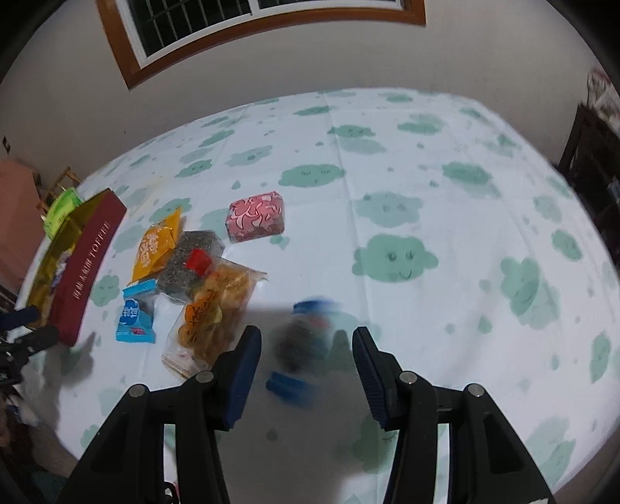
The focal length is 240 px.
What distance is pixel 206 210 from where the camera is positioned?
9.50 inches

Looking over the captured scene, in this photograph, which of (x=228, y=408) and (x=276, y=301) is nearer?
(x=228, y=408)

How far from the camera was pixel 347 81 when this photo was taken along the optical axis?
859 mm

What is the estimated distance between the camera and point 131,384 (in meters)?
0.144

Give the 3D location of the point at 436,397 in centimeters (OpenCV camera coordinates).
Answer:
(4.3, 4.3, 6.1)

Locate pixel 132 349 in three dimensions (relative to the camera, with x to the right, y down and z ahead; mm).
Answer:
(-155, 73, 163)

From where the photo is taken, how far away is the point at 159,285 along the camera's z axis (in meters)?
0.164

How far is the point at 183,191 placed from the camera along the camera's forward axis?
0.277 metres

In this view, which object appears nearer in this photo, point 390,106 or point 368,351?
point 368,351

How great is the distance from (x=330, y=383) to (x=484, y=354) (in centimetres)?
10.7

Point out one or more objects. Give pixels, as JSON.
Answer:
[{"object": "clear cracker pack", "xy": [215, 310]}]

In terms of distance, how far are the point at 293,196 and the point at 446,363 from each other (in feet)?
0.644

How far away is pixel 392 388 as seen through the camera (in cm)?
7.0

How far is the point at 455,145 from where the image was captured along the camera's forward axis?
25.0 cm

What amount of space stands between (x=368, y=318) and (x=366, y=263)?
4.3 centimetres

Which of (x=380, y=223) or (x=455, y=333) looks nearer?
(x=455, y=333)

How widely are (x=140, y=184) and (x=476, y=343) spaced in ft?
1.651

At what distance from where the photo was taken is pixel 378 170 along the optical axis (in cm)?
23.3
